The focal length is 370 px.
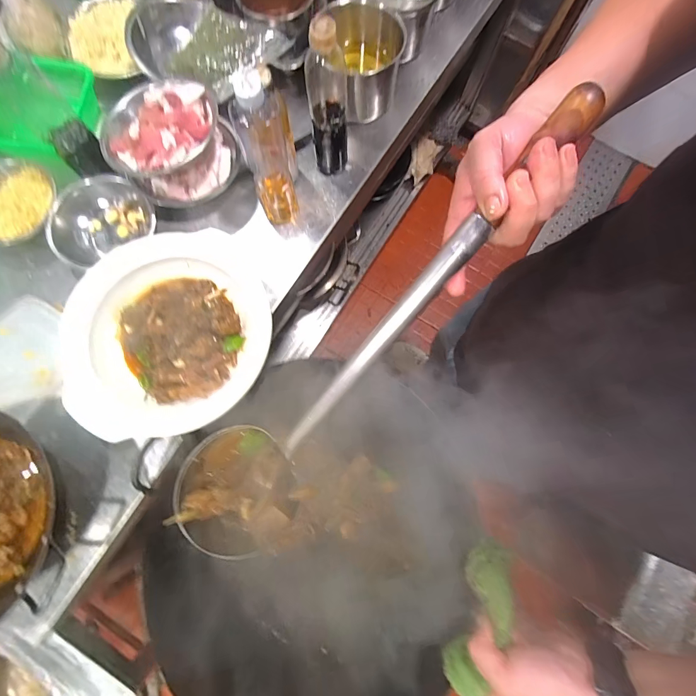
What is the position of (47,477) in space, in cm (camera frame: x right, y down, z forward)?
(-40.8, 17.6, 49.6)

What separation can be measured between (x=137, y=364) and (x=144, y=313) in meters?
0.079

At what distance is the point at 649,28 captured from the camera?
276 millimetres

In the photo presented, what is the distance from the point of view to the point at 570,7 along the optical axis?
107.2 cm

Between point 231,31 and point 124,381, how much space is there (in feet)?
1.993

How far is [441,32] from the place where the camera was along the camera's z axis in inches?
30.12

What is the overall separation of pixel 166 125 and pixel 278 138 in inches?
6.36

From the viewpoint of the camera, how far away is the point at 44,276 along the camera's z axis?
2.040ft

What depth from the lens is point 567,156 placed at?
0.260 meters

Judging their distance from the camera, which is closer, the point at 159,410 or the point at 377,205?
the point at 159,410

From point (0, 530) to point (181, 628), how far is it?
263 millimetres

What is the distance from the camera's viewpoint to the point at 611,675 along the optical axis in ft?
0.907

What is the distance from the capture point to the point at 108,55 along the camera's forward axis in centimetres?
68.9

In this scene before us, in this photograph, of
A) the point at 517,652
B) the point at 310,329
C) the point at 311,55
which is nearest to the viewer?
the point at 517,652

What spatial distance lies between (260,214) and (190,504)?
488 mm

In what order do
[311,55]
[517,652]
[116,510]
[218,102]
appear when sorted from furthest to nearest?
1. [218,102]
2. [116,510]
3. [311,55]
4. [517,652]

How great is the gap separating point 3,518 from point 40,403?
0.161 meters

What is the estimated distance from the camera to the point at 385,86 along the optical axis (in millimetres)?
653

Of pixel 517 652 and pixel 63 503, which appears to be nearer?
pixel 517 652

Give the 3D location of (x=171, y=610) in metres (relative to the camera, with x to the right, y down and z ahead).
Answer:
(-0.241, 0.360, 0.500)

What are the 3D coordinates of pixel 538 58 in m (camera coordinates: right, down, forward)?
(0.644, -0.977, 1.233)

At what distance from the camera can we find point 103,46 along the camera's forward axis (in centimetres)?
68.1

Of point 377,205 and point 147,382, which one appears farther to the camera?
point 377,205
